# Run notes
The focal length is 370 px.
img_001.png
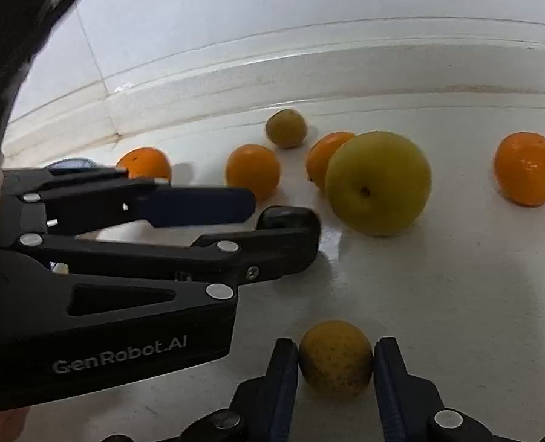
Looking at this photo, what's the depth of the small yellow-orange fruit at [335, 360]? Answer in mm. 111 mm.
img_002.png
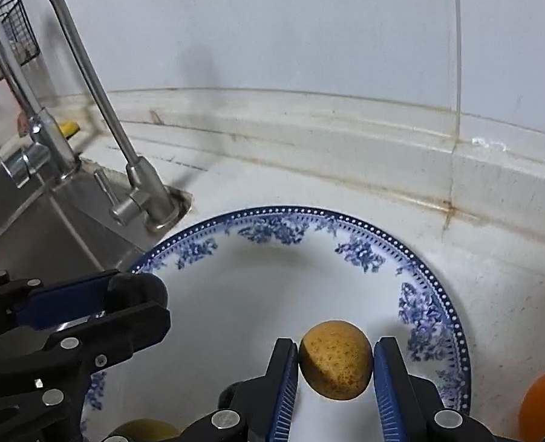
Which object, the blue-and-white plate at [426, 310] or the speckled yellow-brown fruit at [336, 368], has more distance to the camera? The blue-and-white plate.
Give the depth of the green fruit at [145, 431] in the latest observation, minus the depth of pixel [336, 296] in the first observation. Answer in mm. -31 mm.
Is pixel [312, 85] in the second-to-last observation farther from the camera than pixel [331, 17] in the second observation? Yes.
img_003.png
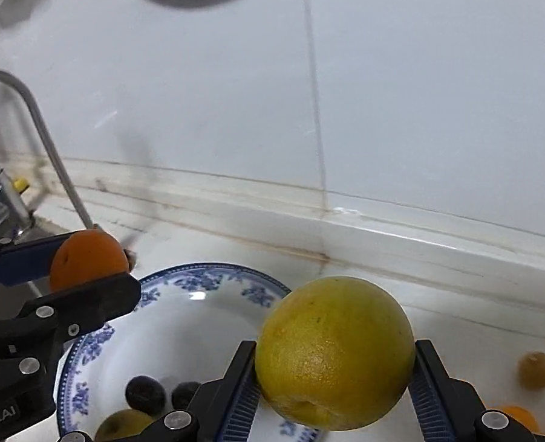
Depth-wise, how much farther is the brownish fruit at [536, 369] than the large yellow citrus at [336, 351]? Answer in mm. 94 mm.
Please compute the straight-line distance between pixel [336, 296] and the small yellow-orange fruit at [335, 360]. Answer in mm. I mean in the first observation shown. 45 mm.
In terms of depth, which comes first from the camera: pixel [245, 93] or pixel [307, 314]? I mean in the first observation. Pixel [307, 314].
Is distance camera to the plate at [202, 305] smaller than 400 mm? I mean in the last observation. Yes.
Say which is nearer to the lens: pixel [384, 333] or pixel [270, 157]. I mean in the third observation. Pixel [384, 333].
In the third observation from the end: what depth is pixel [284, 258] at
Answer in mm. 139 mm.
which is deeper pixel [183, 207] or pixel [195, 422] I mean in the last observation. Pixel [183, 207].
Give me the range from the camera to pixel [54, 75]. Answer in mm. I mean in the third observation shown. 377 mm.
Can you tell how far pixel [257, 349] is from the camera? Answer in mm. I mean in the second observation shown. 177 mm.
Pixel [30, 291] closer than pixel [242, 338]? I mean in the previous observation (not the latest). Yes.
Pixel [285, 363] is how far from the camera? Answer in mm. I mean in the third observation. 90 mm.
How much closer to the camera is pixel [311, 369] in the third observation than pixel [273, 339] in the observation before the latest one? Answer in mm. 92 mm.
